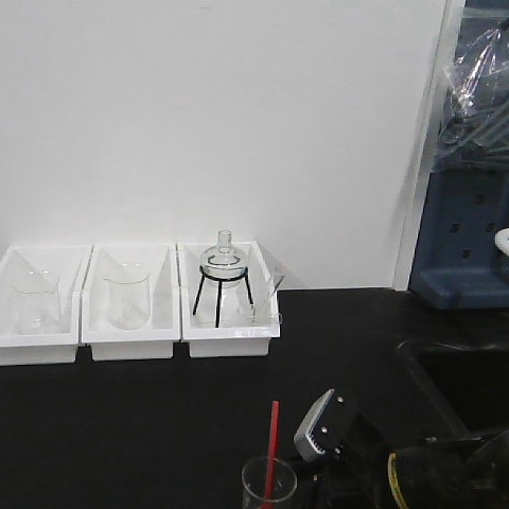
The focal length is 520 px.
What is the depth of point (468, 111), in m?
0.85
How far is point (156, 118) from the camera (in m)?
0.91
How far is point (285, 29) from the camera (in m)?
0.86
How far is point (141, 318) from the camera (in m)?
0.95
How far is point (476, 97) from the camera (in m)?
0.84
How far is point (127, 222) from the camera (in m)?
0.98
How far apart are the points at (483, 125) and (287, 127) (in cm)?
31.6
